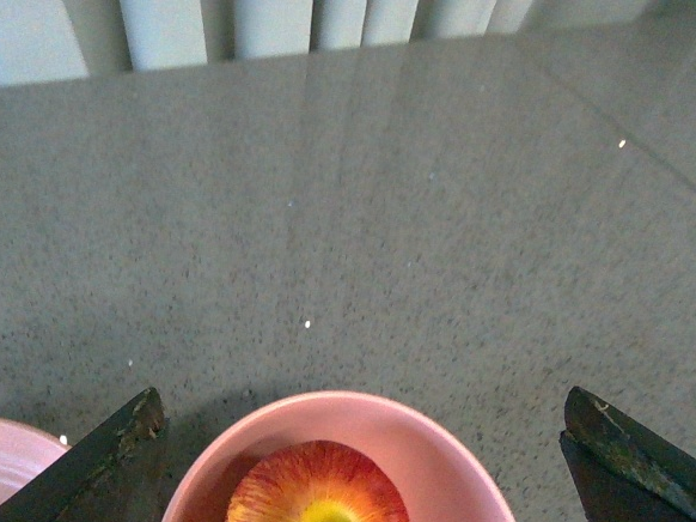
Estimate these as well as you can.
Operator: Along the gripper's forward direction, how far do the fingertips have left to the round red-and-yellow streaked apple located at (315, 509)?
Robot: around 2.7 cm
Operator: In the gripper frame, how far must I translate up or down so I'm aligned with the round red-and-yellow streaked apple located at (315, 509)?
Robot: 7.6 cm down
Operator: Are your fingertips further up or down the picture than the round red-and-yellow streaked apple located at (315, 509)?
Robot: up
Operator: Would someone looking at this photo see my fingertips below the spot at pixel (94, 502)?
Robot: no
